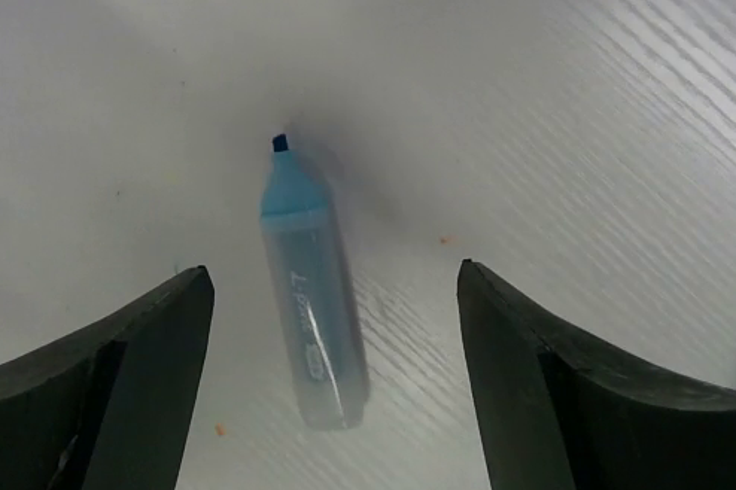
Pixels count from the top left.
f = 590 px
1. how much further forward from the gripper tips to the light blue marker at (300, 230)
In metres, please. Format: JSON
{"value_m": 0.037}
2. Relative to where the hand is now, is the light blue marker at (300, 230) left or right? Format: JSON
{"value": "left"}
